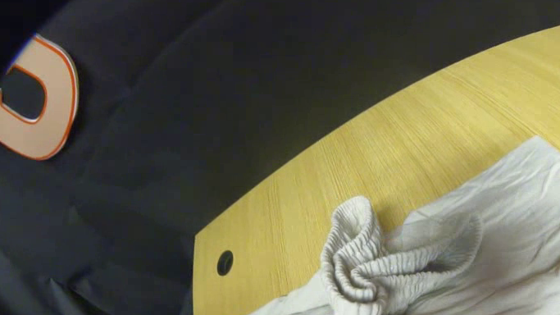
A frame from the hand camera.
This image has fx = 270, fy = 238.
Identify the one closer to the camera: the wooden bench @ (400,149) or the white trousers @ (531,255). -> The white trousers is closest.
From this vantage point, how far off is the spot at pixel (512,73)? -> About 26.6 cm.
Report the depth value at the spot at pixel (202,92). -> Approximately 36.1 cm.
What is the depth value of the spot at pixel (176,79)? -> Roughly 33.3 cm.
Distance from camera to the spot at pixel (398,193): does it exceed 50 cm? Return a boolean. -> False
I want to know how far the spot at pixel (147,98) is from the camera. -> 34.1 cm from the camera.
